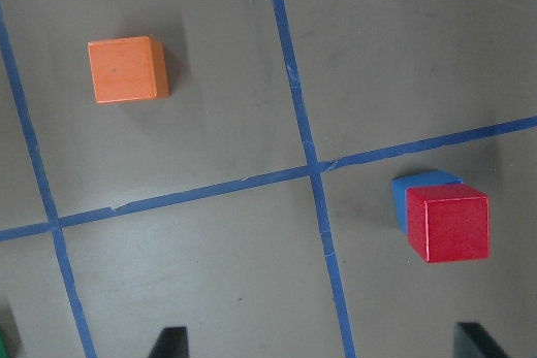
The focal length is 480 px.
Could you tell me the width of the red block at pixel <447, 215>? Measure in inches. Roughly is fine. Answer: 2 in.
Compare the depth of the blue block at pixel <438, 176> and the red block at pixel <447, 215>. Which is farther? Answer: The blue block.
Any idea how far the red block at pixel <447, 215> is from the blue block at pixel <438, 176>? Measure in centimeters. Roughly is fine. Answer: 8 cm.
